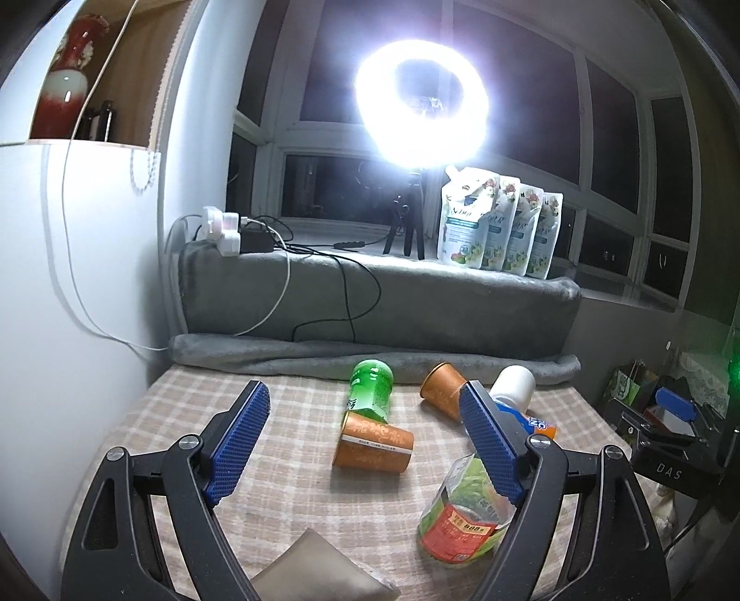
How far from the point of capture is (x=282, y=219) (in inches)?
45.47

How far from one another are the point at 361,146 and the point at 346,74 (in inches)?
14.63

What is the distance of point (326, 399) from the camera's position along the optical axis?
421 millimetres

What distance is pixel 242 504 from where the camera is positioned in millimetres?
224

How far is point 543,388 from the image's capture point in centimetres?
48.0

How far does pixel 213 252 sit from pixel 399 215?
34.6 centimetres

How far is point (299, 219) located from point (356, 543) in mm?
1174

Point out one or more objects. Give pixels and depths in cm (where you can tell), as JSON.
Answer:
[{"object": "glaring ring light", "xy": [421, 104]}, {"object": "orange cup", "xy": [373, 447], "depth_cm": 27.9}]

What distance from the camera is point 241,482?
25.0cm

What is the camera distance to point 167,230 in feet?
1.433

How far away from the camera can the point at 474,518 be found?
0.157m

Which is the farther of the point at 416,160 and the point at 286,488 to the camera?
the point at 416,160

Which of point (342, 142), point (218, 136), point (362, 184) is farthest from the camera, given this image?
point (362, 184)

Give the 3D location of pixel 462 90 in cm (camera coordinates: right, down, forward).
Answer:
(21.2, -46.9, 45.8)

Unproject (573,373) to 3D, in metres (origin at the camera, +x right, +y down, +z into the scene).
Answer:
(0.439, 0.139, 0.472)

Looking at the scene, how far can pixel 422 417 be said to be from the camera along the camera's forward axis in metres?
0.405

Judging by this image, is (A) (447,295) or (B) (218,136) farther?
(B) (218,136)

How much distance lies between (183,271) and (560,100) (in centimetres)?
183.2
